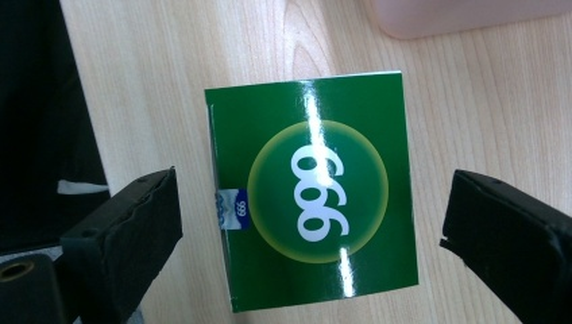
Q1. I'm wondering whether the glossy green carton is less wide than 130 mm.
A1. yes

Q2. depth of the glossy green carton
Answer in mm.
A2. ~109 mm

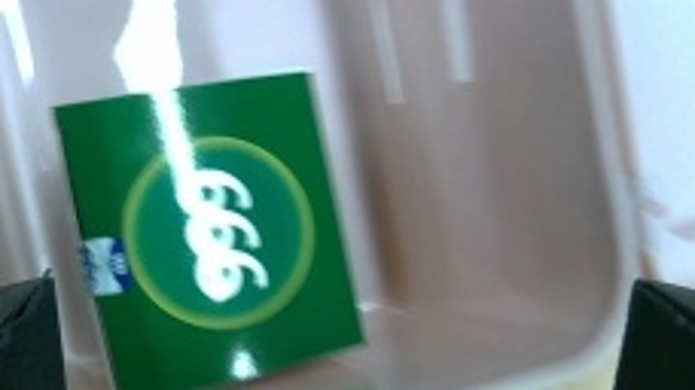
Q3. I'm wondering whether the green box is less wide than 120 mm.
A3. yes

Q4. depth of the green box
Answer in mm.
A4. ~186 mm

